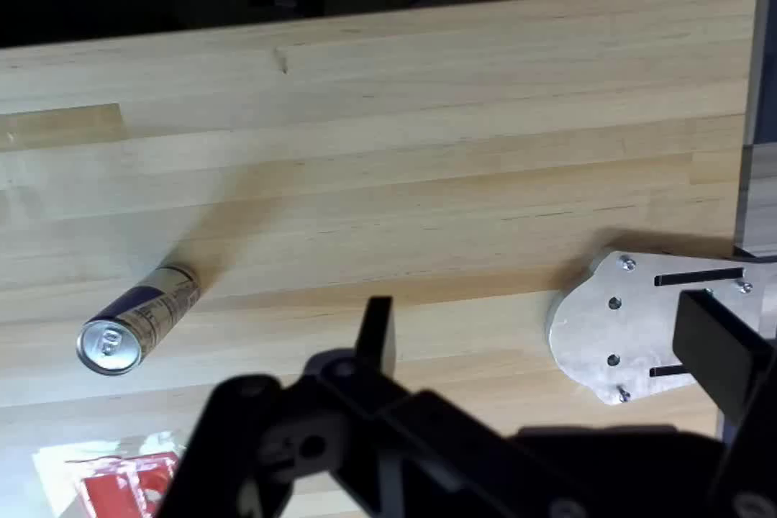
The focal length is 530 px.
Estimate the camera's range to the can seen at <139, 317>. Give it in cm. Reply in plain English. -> The can seen at <139, 317> has a depth from the camera of 43.8 centimetres.
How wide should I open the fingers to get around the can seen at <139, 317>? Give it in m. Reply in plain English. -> A gripper closing on the can seen at <139, 317> needs an opening of about 0.055 metres.
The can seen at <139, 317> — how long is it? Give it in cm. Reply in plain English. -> The overall length of the can seen at <139, 317> works out to 13.6 centimetres.
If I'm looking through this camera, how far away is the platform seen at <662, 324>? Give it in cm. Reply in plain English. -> The distance between the lens and the platform seen at <662, 324> is 57.5 centimetres.
